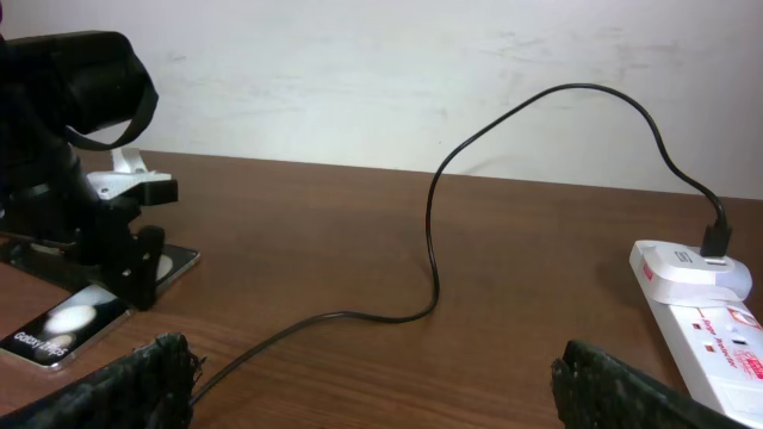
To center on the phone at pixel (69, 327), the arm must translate left.
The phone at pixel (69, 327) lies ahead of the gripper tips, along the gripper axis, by 19 cm.
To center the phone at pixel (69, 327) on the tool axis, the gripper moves 27 cm left and 16 cm down.
